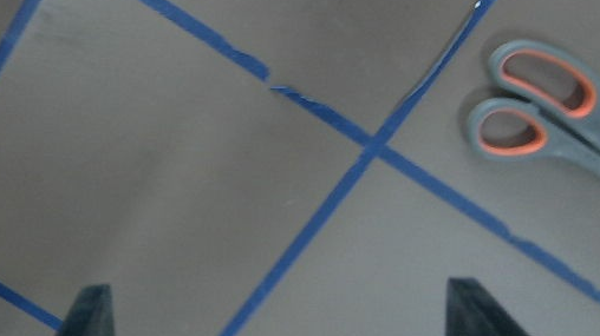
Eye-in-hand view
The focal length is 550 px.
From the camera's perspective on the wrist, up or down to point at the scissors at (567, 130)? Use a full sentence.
Judging by the wrist camera, the tool tip reaches alignment with the scissors at (567, 130) by moving up.
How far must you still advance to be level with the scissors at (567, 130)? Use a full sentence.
Measured along the approach axis, the fingertips are short of the scissors at (567, 130) by 18.4 cm.
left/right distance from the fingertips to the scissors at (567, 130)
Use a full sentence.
Centering the tool tip on the scissors at (567, 130) calls for a sideways translation of 19.3 cm to the right.
